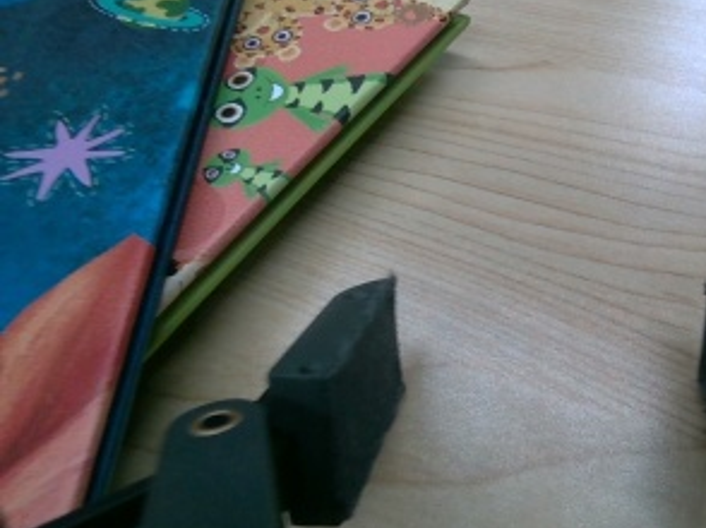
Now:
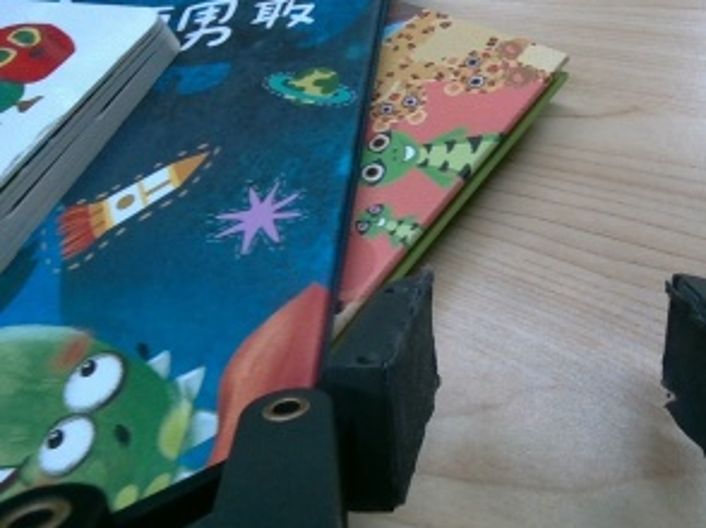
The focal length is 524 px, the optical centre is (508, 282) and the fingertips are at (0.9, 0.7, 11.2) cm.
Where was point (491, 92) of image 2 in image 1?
[378, 29]
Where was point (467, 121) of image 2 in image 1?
[348, 59]
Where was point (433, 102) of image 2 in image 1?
[309, 37]
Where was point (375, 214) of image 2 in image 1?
[229, 160]
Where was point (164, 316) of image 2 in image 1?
out of view
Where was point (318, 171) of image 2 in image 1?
[152, 104]
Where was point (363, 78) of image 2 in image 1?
[221, 2]
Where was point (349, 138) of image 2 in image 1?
[197, 66]
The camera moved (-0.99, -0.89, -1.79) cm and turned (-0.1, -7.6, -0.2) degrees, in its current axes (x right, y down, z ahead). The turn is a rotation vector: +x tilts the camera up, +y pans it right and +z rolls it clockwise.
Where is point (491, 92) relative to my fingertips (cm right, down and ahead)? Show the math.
In image 1: (378, 29)
Lens distortion: small
With the camera's turn undone = (378, 29) rotated by (0.1, 7.6, 0.2) degrees = (451, 33)
Shift in y = 33 - 92 = -59 px
Pixels from centre = 33 - 282 = -249 px
Depth = (focal length * move down - pixels from centre * move ahead) / shift = (524 * (-0.89) - (-249) * (-1.79)) / (-59) = (-466.36 - 445.71) / (-59) = -912.07 / (-59) = 15.5 cm
Right of the camera = (x - centre x) * depth / focal length = (491 - 508) * 15.5 / 524 = -0.5 cm
Down from the camera = (y - centre y) * depth / focal length = (92 - 282) * 15.5 / 524 = -5.6 cm
From the fingertips = (right, down, depth) - fingertips = (-0.5, -5.6, 15.5) - (0.9, 0.7, 11.2) = (-1.4, -6.3, 4.3) cm
Would closing now pinch that exact spot? no
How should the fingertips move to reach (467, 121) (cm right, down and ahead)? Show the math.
In image 1: (348, 59)
Lens distortion: small
With the camera's turn undone = (348, 59) rotated by (0.1, 7.6, 0.2) degrees = (422, 64)
Shift in y = 64 - 121 = -57 px
Pixels from centre = 64 - 282 = -218 px
Depth = (focal length * move down - pixels from centre * move ahead) / shift = (524 * (-0.89) - (-218) * (-1.79)) / (-57) = (-466.36 - 390.22) / (-57) = -856.58 / (-57) = 15.0 cm
Right of the camera = (x - centre x) * depth / focal length = (467 - 508) * 15.0 / 524 = -1.2 cm
Down from the camera = (y - centre y) * depth / focal length = (121 - 282) * 15.0 / 524 = -4.6 cm
From the fingertips = (right, down, depth) - fingertips = (-1.2, -4.6, 15.0) - (0.9, 0.7, 11.2) = (-2.1, -5.3, 3.8) cm
Would closing now pinch that exact spot? no
